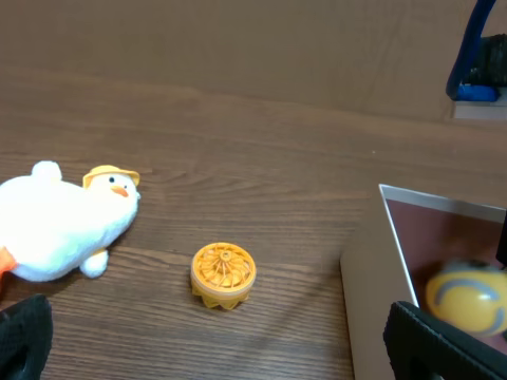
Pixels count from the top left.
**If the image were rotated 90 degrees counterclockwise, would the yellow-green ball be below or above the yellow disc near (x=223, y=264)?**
above

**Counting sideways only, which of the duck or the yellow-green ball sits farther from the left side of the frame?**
the yellow-green ball

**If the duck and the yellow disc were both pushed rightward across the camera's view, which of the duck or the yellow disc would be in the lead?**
the yellow disc

